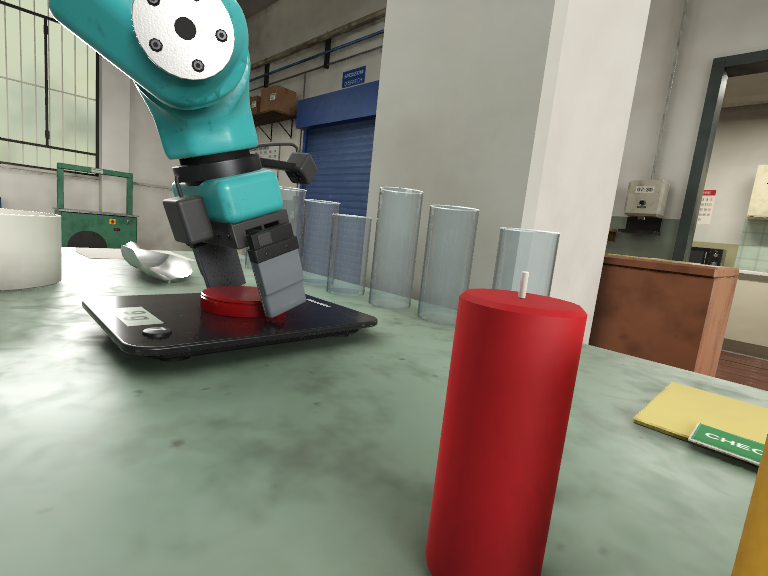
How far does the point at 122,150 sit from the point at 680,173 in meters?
6.515

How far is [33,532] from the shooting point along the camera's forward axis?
12.9cm

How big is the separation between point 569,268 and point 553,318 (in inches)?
23.92

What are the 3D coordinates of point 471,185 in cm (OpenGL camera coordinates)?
(12.7, 14.9, -59.3)

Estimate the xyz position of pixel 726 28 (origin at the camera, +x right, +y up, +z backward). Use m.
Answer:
(1.969, 1.492, -2.346)

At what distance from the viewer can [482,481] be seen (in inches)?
4.41

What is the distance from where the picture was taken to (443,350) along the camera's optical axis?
38.0 centimetres

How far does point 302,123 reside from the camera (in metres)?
5.000

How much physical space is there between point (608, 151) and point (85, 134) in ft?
22.732

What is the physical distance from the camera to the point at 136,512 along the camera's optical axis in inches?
5.59

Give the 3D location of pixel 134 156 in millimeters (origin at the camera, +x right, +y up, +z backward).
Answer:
(-3692, 1946, -6038)

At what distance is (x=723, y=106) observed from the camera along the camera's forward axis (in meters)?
4.855

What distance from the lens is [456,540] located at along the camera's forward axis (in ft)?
0.387

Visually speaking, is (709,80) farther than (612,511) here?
Yes

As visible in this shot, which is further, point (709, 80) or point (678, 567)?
point (709, 80)

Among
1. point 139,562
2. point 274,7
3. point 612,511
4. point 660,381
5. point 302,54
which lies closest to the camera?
point 139,562

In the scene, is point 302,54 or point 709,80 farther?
point 302,54

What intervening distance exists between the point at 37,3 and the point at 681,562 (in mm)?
7535

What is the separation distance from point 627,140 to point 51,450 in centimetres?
326.7

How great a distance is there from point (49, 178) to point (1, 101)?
961mm

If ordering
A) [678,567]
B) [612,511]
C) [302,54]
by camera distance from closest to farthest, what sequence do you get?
[678,567], [612,511], [302,54]

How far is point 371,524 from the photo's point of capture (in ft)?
0.485

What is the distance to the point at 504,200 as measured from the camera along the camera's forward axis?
1.829 feet
